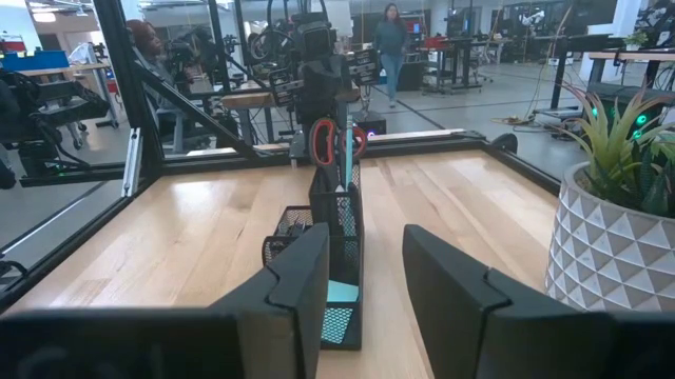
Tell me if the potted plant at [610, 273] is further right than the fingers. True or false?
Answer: True
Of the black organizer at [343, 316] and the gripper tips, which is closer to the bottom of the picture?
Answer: The black organizer at [343, 316]
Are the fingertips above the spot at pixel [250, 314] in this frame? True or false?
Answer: True
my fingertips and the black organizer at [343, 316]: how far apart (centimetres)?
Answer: ~22.0 cm
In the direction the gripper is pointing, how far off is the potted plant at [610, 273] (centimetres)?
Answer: ~10.7 cm
